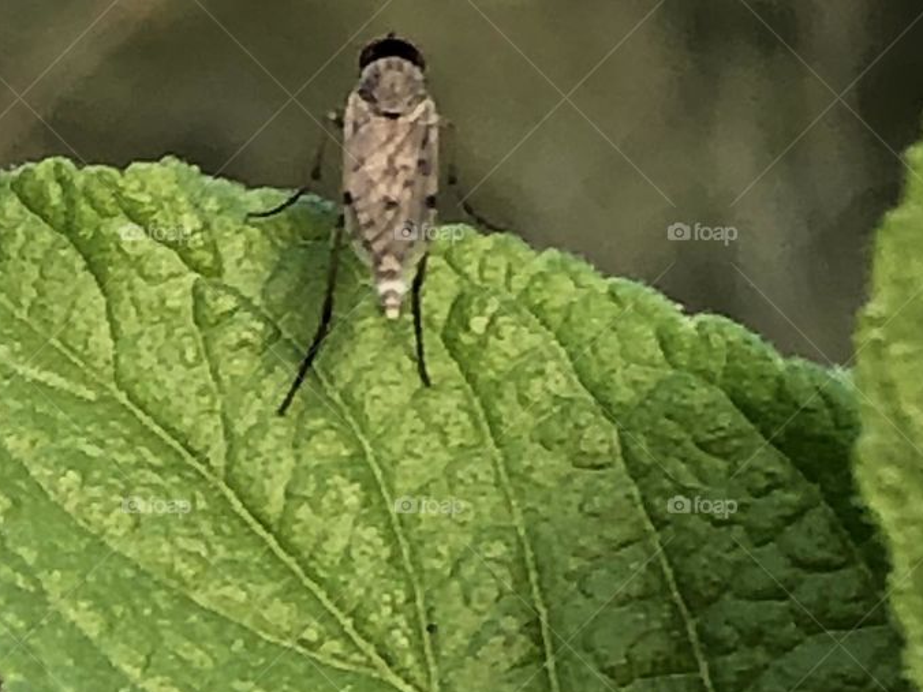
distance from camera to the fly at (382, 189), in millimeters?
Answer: about 66 millimeters
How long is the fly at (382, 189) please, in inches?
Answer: about 0.4 inches
